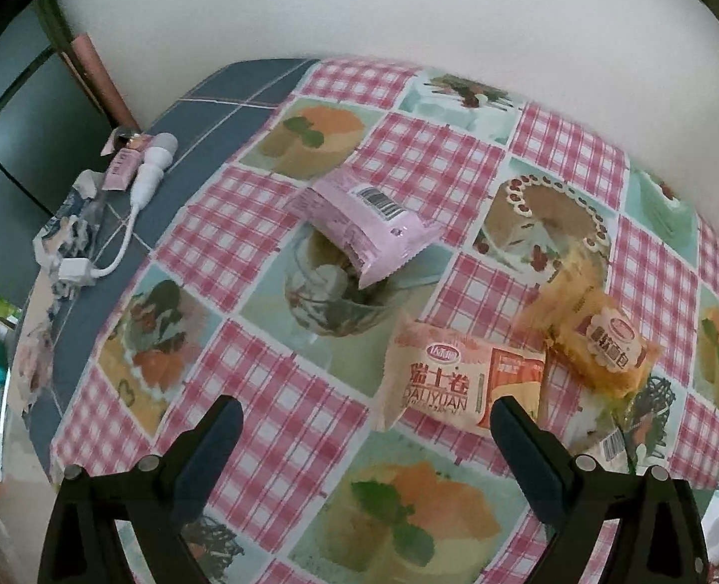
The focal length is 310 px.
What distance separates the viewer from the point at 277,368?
0.635ft

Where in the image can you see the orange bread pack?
[601,349]

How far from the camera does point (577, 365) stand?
151 mm

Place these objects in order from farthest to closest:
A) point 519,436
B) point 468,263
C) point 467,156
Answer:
1. point 467,156
2. point 468,263
3. point 519,436

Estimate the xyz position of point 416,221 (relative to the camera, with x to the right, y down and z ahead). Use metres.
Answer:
(0.036, -0.045, 0.190)

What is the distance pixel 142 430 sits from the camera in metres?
0.183

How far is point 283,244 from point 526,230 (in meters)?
0.192

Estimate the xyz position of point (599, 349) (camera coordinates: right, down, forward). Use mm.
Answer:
(140, 31, 137)

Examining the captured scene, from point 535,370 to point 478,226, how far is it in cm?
11.8

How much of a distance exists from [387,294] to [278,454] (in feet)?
0.419

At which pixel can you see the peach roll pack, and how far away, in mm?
(446,384), 141 mm

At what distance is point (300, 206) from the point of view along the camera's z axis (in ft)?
0.721

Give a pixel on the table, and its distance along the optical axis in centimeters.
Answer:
(466, 168), 24.2 centimeters

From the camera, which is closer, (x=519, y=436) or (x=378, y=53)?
(x=519, y=436)

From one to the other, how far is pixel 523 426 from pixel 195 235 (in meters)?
0.284

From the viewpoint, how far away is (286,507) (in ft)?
0.505

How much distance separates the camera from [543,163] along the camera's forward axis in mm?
231

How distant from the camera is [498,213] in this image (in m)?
0.222

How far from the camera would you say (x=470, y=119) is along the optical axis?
25.5 cm

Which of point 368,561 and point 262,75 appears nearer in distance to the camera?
point 368,561

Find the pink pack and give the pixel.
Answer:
[366, 218]
